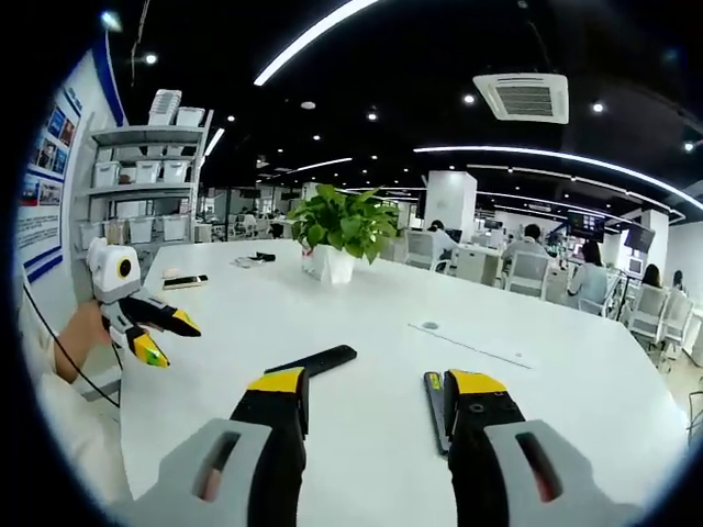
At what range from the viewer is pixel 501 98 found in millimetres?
1625

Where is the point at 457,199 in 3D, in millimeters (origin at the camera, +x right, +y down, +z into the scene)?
(2045, -1673, 5050)

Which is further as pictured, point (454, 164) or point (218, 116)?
point (454, 164)

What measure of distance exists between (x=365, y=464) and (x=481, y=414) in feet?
0.57

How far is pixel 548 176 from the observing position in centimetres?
409.4

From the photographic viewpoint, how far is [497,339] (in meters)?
0.45

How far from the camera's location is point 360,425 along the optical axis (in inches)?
8.69

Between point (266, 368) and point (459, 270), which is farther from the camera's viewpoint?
point (459, 270)

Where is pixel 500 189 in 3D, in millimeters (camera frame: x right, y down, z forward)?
(3591, -2239, 5451)

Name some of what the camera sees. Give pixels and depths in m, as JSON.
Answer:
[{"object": "potted plant", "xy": [341, 228], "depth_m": 0.684}, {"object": "laser pointer", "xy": [436, 408], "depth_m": 0.239}, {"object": "remote", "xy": [313, 360], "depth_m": 0.318}, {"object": "phone", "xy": [185, 281], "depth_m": 0.557}]

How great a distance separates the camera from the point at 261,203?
532.2cm

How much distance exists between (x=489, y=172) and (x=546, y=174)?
5.235 ft

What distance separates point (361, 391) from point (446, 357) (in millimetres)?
178

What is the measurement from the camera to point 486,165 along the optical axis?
473.5 cm

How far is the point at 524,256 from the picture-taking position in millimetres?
2108

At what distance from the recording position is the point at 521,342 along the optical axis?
0.44 meters

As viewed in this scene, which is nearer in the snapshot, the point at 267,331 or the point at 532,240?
the point at 267,331

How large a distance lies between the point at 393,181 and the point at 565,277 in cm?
460.9
